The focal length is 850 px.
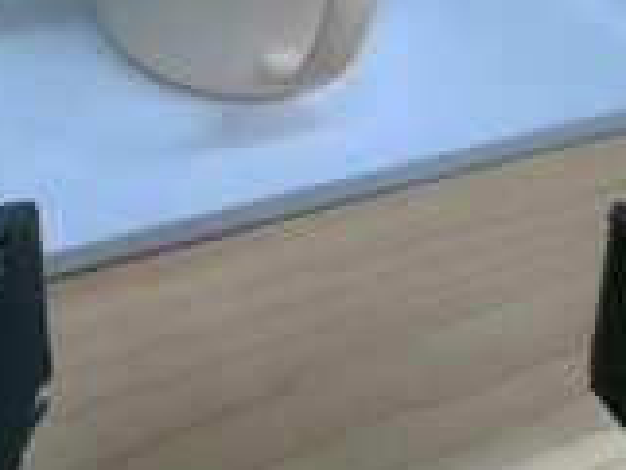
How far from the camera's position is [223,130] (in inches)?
9.20

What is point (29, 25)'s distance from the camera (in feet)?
0.794

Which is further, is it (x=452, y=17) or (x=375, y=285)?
(x=452, y=17)

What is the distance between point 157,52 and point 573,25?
15.2 cm

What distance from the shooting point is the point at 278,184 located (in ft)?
0.739

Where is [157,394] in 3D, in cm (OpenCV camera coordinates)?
(-3.7, 3.7, 19.7)

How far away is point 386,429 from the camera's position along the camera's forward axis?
0.206 meters

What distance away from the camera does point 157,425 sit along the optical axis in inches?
7.59

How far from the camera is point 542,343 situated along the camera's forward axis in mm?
231

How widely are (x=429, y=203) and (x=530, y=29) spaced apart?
0.082 metres

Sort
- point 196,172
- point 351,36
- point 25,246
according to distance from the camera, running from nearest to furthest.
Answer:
point 25,246, point 351,36, point 196,172

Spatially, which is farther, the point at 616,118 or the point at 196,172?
the point at 616,118

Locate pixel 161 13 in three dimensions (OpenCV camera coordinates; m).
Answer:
(-0.040, -0.058, 0.217)

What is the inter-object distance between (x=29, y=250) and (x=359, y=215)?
16.1cm

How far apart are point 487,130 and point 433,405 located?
3.49 inches

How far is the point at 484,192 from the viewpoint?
263 millimetres

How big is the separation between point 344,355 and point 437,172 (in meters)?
0.068

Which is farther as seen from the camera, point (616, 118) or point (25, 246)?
point (616, 118)

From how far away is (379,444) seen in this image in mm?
203

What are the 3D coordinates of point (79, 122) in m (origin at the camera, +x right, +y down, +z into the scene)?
(-0.063, -0.031, 0.223)

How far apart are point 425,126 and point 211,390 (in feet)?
0.337

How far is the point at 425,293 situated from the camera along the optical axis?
0.767 feet

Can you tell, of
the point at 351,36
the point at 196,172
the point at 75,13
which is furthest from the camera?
the point at 75,13
